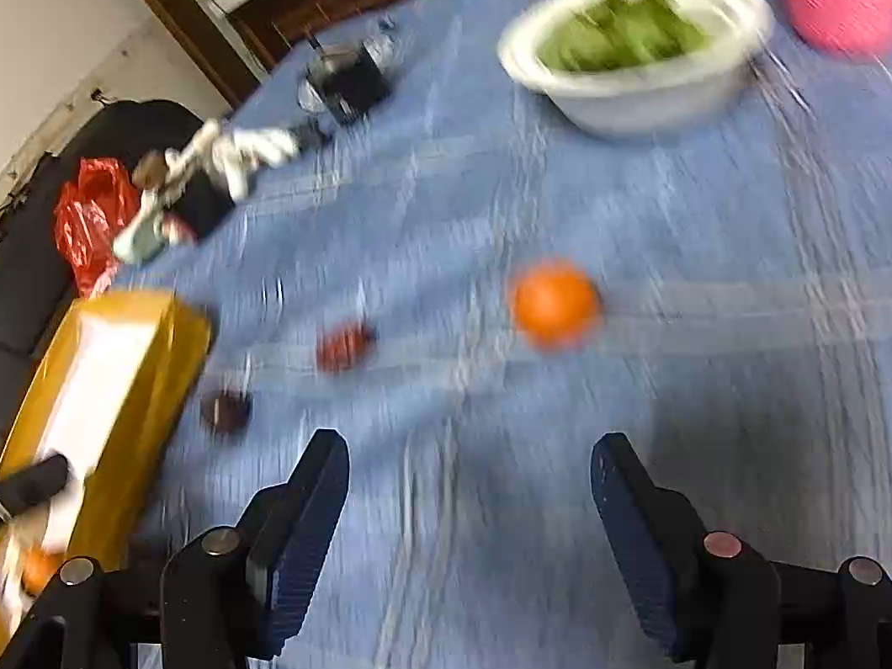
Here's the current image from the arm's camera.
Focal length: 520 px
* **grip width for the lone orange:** 1.4 inches
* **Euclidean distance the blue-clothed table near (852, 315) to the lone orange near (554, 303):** 4.7 inches
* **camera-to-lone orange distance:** 7.5 inches
